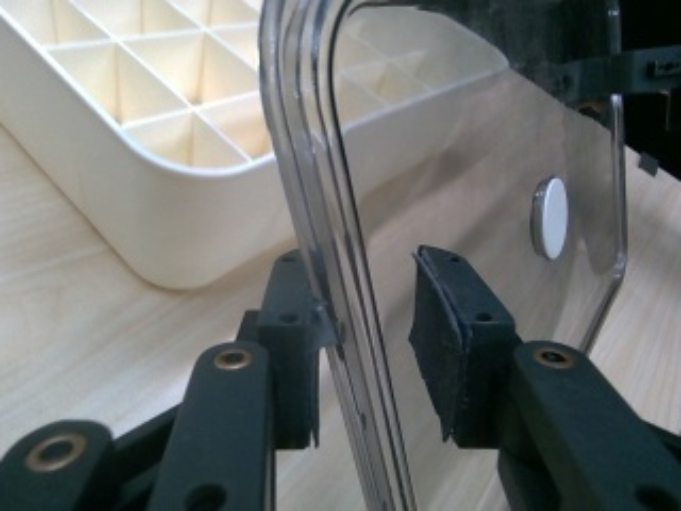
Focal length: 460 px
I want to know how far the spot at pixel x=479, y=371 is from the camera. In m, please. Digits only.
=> 0.077
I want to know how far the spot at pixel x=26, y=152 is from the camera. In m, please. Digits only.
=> 0.226
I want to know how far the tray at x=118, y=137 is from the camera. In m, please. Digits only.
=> 0.148
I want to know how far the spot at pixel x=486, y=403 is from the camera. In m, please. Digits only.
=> 0.079
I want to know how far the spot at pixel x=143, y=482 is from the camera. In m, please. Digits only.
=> 0.060
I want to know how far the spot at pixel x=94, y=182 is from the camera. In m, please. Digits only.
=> 0.182
